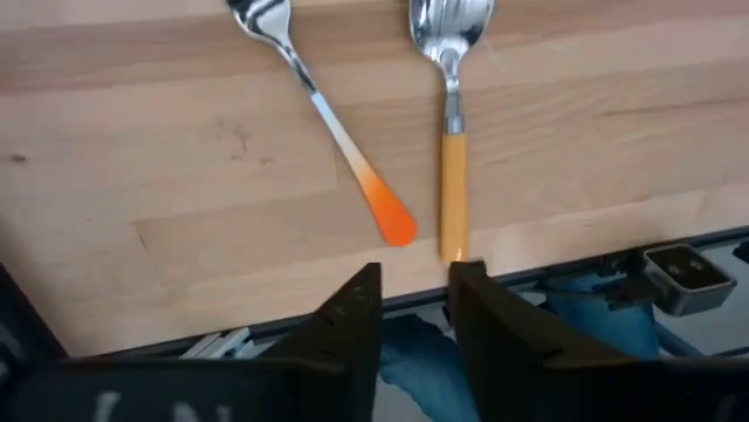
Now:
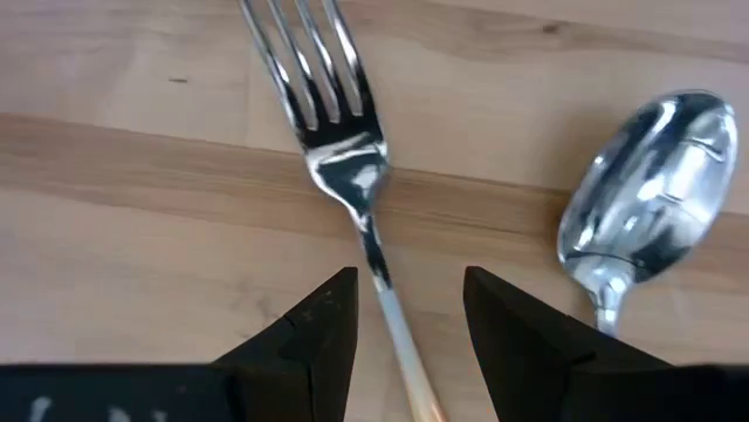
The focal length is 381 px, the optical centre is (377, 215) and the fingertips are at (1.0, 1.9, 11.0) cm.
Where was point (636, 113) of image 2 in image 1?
out of view
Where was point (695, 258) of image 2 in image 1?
[493, 25]
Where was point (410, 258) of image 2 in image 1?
[324, 70]
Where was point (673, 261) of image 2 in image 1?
[481, 32]
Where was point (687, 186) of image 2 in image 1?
out of view
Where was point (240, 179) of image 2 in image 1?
[190, 43]
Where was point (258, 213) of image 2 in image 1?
[211, 66]
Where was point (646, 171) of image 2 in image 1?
out of view
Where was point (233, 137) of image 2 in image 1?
[173, 10]
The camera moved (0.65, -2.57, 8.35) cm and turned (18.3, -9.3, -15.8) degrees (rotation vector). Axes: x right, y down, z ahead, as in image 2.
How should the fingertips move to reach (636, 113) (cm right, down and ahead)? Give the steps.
In image 1: out of view, so can't triangulate
Estimated depth ≈ 10.9 cm
Right of the camera = (x - centre x) · depth / focal length = (636 - 377) · 10.9 / 381 = 7.4 cm
Down from the camera = (y - centre y) · depth / focal length = (113 - 215) · 10.9 / 381 = -2.9 cm
From the fingertips = (right, down, depth) - fingertips = (7.4, -2.9, 10.9) - (1.0, 1.9, 11.0) = (6.4, -4.8, -0.1) cm
Between the fingers? no
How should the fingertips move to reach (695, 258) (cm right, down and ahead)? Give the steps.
In image 1: (493, 25)
Lens distortion: small
Without the rotation = (493, 25) rotated by (-18.3, 9.3, 15.8) degrees = (582, 196)
Disparity in x = 582 - 695 = -113 px
Pixels from centre = 582 - 377 = 205 px
Depth = (focal length · move right - pixels from centre · move ahead) / disparity = (381 · 0.65 - 205 · 8.35) / (-113) = (247.65 - 1711.75) / (-113) = -1464.1 / (-113) = 13.0 cm
Right of the camera = (x - centre x) · depth / focal length = (695 - 377) · 13.0 / 381 = 10.9 cm
Down from the camera = (y - centre y) · depth / focal length = (258 - 215) · 13.0 / 381 = 1.5 cm
From the fingertips = (right, down, depth) - fingertips = (10.9, 1.5, 13.0) - (1.0, 1.9, 11.0) = (9.9, -0.4, 2.0) cm
Between the fingers? no
